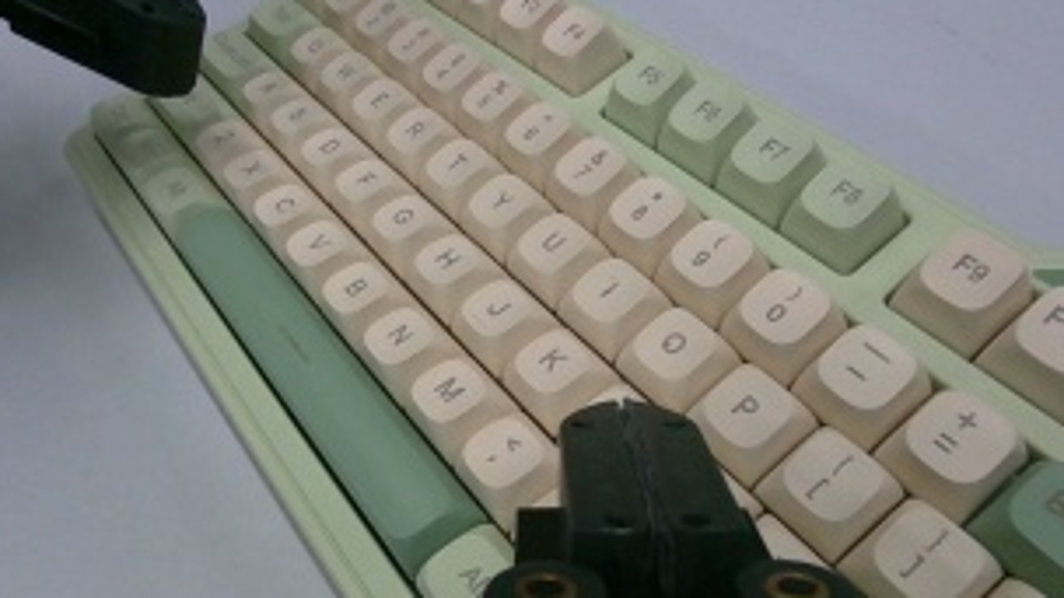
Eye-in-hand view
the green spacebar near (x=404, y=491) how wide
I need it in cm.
1.7 cm
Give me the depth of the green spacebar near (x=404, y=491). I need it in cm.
The depth is 14.2 cm.
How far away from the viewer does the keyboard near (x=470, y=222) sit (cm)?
The camera is 17.5 cm from the keyboard near (x=470, y=222).
